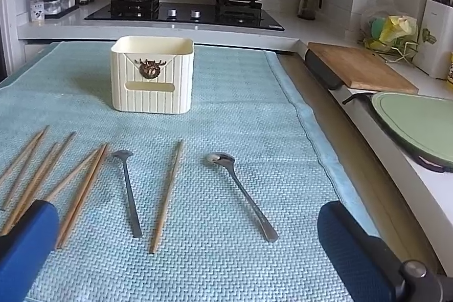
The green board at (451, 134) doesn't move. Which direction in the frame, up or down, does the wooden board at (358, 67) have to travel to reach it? down
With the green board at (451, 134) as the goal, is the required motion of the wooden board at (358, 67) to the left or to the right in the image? right
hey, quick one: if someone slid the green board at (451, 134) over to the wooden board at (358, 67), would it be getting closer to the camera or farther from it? farther
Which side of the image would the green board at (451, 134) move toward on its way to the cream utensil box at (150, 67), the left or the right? left
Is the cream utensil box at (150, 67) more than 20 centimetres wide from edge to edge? No.
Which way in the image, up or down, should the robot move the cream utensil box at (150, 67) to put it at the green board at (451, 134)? down
